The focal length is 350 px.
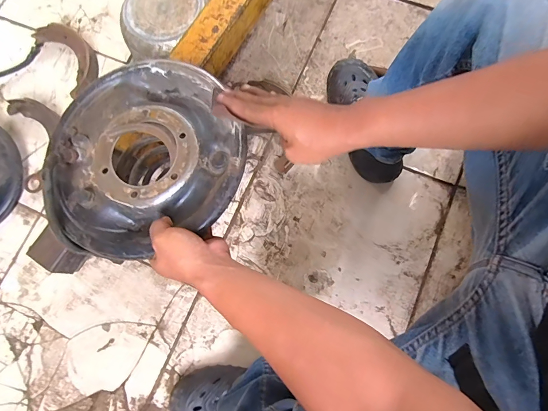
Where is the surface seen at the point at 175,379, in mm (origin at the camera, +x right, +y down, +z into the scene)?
(-193, 340, 675)

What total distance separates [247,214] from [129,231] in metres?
0.317

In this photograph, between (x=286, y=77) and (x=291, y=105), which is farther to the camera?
(x=286, y=77)

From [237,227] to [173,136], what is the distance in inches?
12.42

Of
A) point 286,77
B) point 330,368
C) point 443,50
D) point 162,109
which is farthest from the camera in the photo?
point 286,77

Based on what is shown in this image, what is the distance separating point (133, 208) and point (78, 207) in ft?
0.242

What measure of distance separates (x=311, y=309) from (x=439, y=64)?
340 millimetres

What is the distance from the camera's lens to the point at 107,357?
0.687 m

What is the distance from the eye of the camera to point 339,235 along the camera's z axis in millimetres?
714

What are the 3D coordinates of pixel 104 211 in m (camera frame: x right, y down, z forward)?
(-0.218, 0.008, 0.444)

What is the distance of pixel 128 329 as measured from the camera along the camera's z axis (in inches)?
27.50

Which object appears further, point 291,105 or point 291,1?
point 291,1

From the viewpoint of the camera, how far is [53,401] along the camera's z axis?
2.216 feet

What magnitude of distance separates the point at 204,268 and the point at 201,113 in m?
0.224

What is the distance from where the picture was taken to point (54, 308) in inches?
27.98

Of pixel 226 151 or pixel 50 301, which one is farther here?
pixel 50 301

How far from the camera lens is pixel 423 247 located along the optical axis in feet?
2.289

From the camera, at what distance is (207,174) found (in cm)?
44.8

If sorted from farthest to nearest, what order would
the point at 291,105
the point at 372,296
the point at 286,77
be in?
the point at 286,77
the point at 372,296
the point at 291,105

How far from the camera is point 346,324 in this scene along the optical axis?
11.45 inches

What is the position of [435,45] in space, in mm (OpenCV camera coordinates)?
(205, -203, 436)

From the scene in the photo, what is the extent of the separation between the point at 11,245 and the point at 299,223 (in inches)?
24.54

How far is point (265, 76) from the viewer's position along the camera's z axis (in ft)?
2.664
